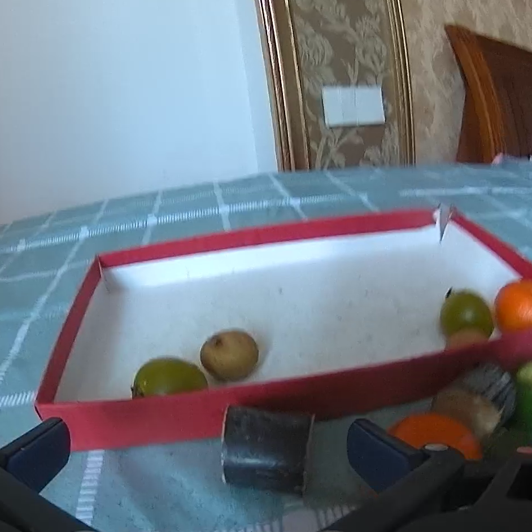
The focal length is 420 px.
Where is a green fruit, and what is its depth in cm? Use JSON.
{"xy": [170, 377], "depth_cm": 19.4}
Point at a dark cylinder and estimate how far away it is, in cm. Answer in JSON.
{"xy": [266, 456], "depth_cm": 15.2}
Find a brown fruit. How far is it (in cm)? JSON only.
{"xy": [229, 354], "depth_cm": 21.7}
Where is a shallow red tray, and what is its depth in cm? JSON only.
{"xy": [85, 301], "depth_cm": 29.2}
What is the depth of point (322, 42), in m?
0.76
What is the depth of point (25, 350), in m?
0.29
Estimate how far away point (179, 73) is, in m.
0.78
